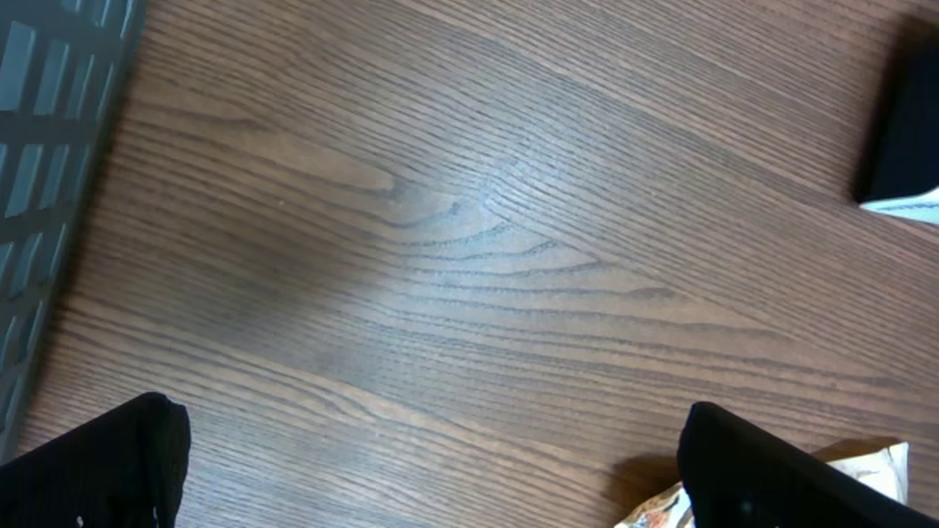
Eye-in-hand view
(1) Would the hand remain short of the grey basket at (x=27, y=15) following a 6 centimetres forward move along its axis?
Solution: yes
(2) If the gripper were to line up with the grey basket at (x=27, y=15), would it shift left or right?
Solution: left
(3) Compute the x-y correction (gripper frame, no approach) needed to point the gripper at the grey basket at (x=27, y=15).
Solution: 11.5 centimetres left and 6.6 centimetres up
